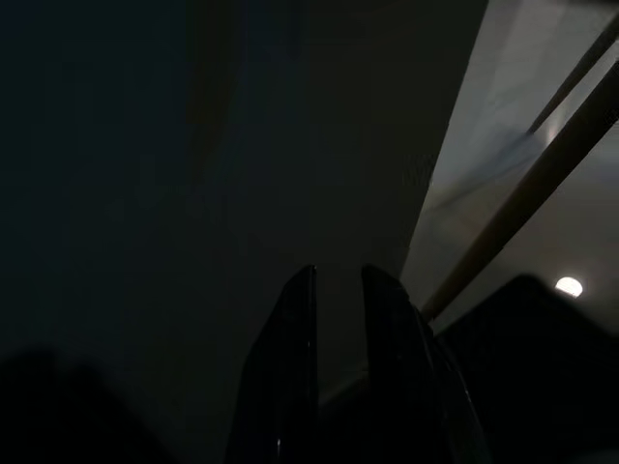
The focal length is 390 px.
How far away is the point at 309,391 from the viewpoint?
0.234ft

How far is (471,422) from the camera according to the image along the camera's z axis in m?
0.065

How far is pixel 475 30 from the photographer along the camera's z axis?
0.359m

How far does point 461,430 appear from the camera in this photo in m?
0.063

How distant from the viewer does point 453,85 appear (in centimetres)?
39.1
